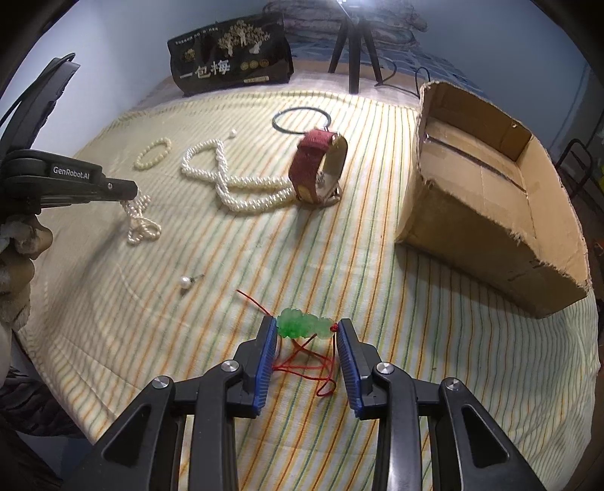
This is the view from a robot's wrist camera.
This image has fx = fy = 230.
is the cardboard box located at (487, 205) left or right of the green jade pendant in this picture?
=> Right
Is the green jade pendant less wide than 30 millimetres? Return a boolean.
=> True
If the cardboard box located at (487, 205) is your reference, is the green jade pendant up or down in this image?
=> Down
